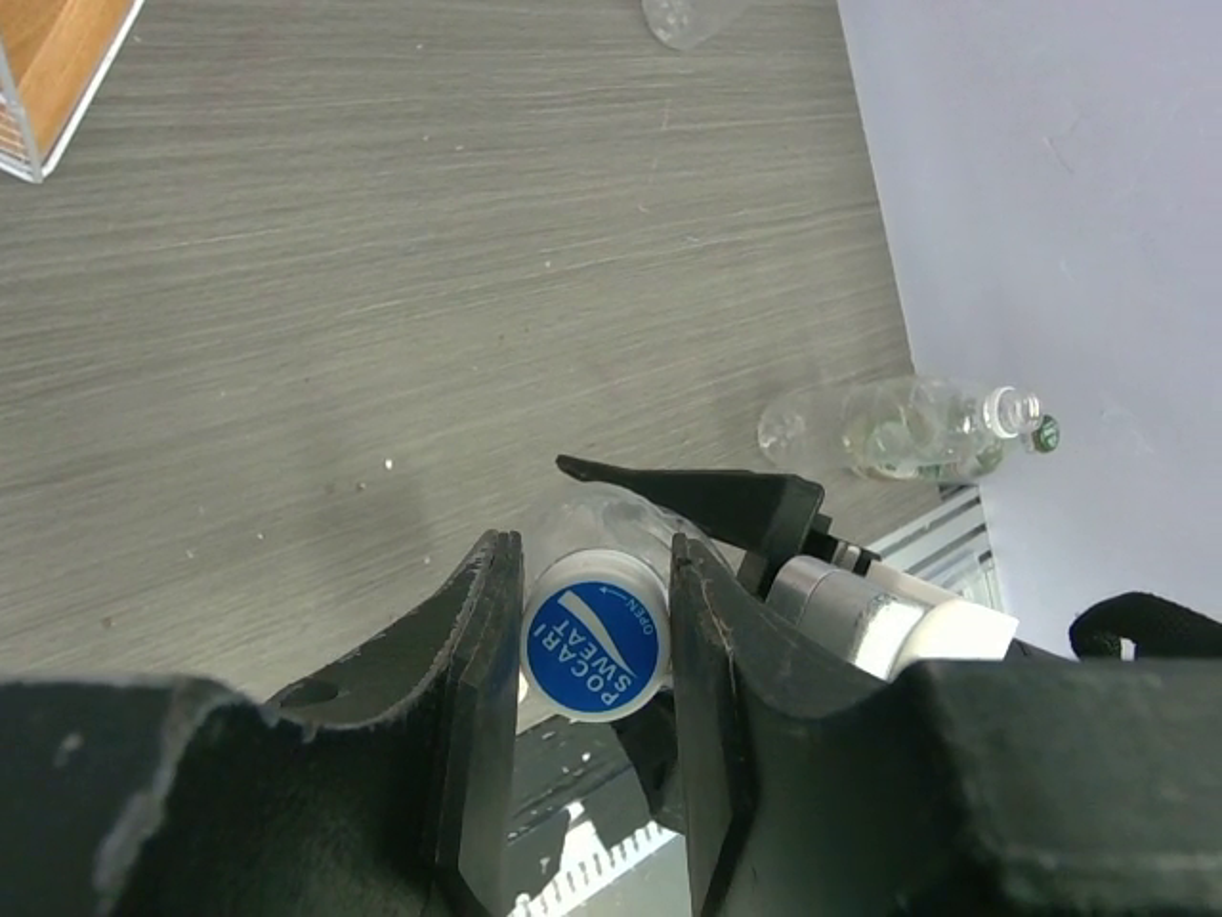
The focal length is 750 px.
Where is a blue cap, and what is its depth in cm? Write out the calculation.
Location: (596, 629)
Endpoints: (595, 549), (595, 721)
Span in the image = 721 − 549 = 172 px
True span ≈ 2.9 cm
Distance from the camera = focal length × true span ÷ span in the image = 750 × 2.9 ÷ 172 = 12.6 cm
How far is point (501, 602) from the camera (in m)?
0.105
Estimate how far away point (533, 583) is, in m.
0.113
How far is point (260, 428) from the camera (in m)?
0.405
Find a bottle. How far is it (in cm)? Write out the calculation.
Location: (909, 428)
Endpoints: (761, 422), (1058, 435)
Span in the image = √((1058 − 761)² + (435 − 422)²) = 297 px
True span ≈ 21.1 cm
Distance from the camera = focal length × true span ÷ span in the image = 750 × 21.1 ÷ 297 = 53.3 cm
